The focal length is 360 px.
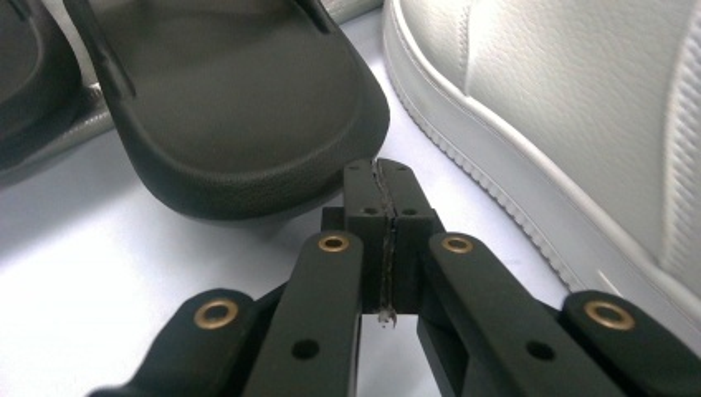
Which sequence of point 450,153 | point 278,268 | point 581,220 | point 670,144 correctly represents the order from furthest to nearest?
point 450,153
point 278,268
point 581,220
point 670,144

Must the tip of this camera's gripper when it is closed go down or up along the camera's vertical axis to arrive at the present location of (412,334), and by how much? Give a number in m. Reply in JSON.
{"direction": "down", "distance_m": 0.050}

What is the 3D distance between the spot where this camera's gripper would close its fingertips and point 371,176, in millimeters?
7

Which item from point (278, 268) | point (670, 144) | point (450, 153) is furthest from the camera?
point (450, 153)

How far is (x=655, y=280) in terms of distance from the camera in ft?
0.306

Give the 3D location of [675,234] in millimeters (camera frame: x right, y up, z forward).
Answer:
(79, -9, 86)

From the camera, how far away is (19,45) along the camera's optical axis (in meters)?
0.150

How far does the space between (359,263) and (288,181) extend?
0.041 meters

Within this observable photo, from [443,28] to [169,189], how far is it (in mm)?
119

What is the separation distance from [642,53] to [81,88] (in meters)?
0.205

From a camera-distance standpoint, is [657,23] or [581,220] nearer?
[657,23]

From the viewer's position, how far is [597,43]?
9.9 centimetres

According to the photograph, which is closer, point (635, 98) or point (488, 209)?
point (635, 98)

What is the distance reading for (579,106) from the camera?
0.340 ft

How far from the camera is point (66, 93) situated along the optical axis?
14.5 cm

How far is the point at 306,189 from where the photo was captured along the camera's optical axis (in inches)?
4.08

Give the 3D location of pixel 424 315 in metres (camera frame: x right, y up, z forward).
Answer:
(0.017, -0.027, 0.083)

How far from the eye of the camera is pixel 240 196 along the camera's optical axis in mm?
97

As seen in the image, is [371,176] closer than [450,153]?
Yes

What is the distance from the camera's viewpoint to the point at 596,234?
0.107m

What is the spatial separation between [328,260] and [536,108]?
0.089 m

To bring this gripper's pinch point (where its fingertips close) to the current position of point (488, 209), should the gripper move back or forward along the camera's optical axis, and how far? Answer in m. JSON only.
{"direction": "forward", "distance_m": 0.040}

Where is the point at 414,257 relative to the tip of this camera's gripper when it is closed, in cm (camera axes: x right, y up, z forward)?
(1.0, -1.8, -2.3)

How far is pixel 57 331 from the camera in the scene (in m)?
0.119

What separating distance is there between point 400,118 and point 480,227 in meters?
0.067

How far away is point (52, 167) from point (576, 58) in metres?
0.206

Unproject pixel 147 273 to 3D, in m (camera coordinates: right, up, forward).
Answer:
(-0.074, -0.027, 0.130)
